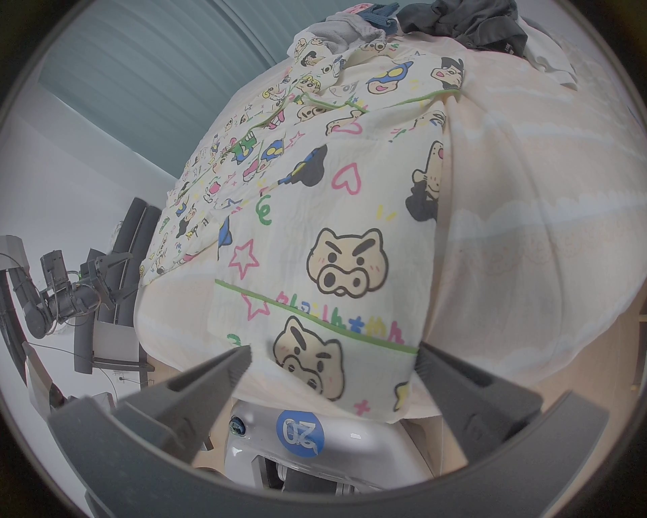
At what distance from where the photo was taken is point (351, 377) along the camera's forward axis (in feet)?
0.273

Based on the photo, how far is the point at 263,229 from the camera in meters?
0.129

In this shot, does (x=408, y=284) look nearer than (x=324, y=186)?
Yes

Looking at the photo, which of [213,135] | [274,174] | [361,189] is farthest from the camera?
[213,135]

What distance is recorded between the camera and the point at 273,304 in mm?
112

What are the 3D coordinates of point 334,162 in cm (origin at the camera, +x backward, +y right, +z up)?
(-11.0, 0.8, 6.7)

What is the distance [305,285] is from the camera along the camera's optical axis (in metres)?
0.106

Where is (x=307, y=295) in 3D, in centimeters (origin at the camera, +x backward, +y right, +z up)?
(-10.3, -0.9, -2.2)

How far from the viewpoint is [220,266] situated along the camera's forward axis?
0.145 m

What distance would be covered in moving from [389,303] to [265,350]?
86mm

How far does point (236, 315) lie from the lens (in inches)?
4.87

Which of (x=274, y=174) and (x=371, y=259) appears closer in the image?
(x=371, y=259)

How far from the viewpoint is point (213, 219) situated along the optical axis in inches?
6.40

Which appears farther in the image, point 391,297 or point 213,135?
point 213,135

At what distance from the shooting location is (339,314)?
0.305 ft

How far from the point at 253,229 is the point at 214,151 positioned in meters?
0.351

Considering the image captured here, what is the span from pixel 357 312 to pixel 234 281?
0.329 ft

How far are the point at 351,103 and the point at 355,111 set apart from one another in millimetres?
15

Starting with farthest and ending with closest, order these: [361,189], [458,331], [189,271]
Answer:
[189,271]
[361,189]
[458,331]

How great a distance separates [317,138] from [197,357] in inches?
9.71

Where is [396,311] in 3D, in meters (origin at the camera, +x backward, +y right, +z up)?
(-0.082, 0.037, -0.026)

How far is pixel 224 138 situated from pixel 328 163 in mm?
353

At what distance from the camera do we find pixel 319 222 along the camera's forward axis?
0.111m
